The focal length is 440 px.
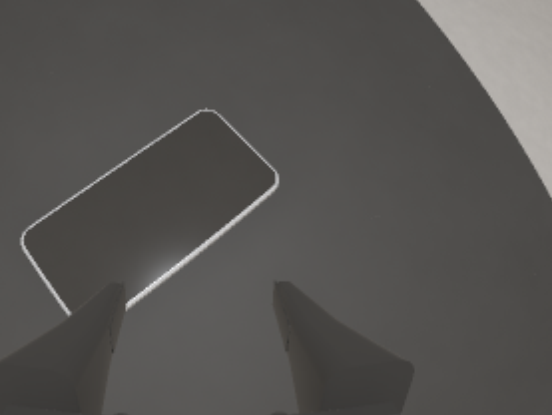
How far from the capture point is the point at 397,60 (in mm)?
341

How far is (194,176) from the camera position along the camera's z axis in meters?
0.254

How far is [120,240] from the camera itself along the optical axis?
229 millimetres

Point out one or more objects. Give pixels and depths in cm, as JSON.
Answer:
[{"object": "phone", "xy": [150, 212], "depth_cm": 23.9}]

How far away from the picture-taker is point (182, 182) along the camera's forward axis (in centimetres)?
25.0

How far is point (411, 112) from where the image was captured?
0.321m

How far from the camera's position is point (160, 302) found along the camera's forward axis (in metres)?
0.230

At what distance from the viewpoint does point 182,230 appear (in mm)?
240

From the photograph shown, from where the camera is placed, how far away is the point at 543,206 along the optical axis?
31.8 cm
